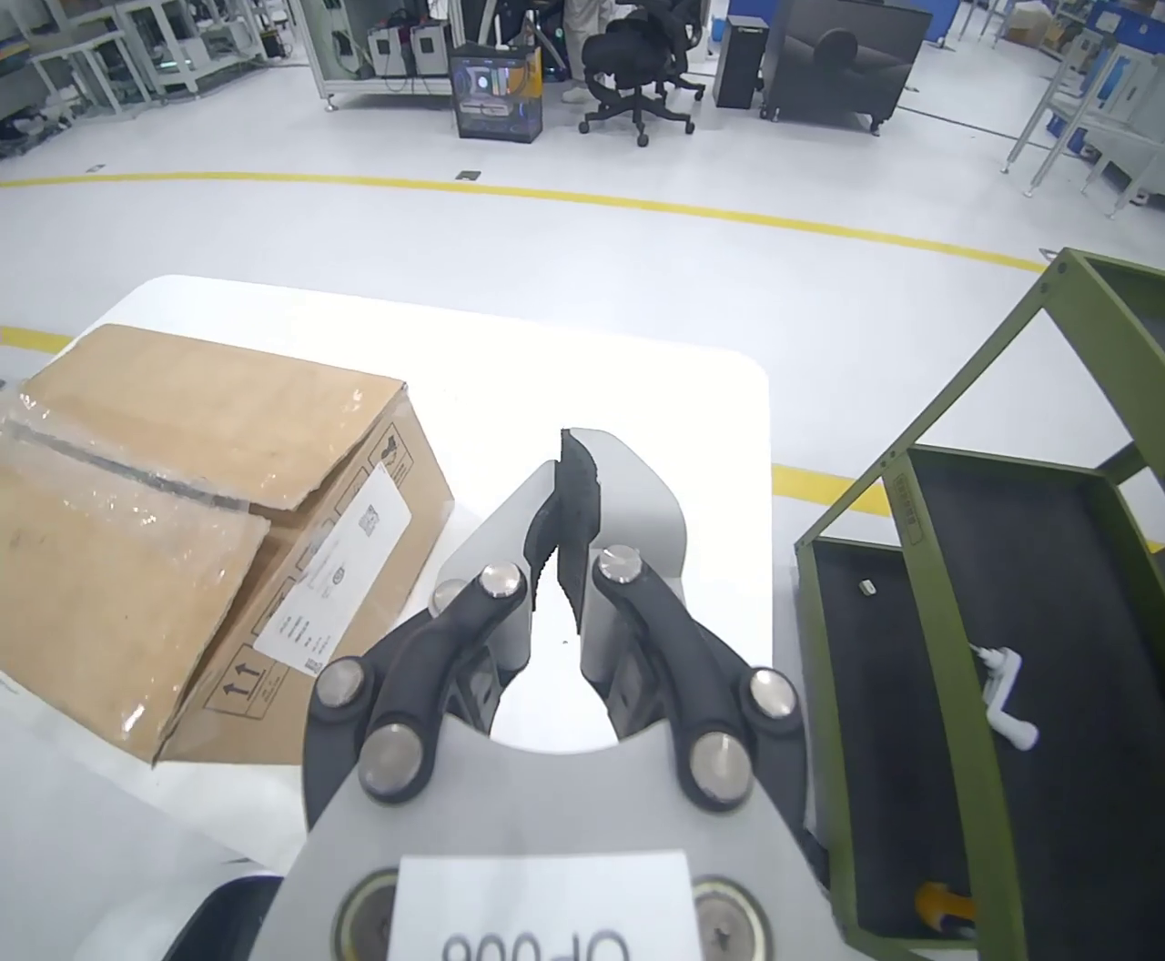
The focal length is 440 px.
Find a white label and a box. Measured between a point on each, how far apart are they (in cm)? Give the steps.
White label: at (305, 629), depth ≈ 25.9 cm
Box: at (216, 521), depth ≈ 24.2 cm
Gap across the image ≈ 7.8 cm
Depth gap = 25.9 − 24.2 = 1.7 cm
Straight-line distance = √(gap across the image² + depth gap²) = √(7.8² + 1.7²) = 8.0 cm
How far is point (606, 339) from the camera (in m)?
0.562
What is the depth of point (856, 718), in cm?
74.3
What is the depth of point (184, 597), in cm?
22.0
